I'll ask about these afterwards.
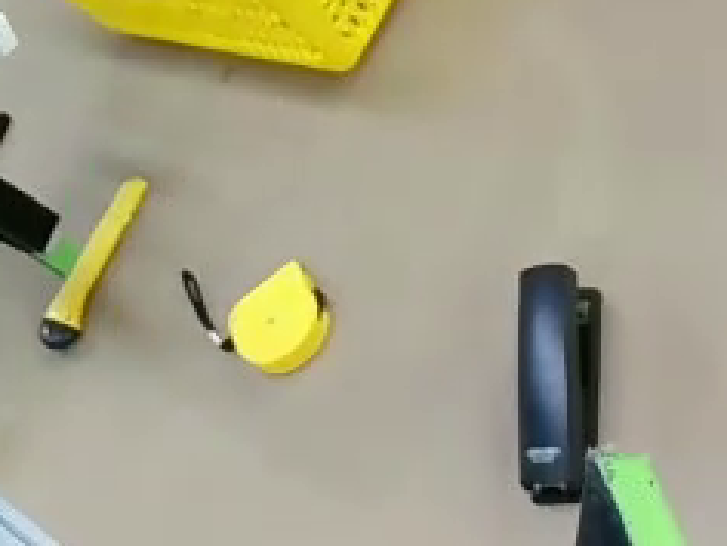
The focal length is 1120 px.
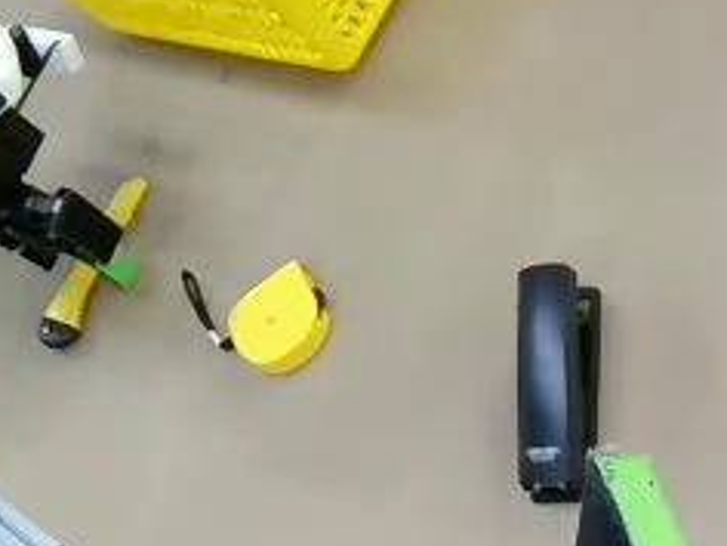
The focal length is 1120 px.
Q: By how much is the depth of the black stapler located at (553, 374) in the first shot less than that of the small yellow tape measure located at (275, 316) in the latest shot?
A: 146 millimetres
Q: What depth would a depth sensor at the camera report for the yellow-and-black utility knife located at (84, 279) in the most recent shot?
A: 794 millimetres
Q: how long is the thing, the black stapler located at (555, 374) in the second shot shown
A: 119 millimetres
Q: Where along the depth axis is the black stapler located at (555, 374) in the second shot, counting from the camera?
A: 525 millimetres
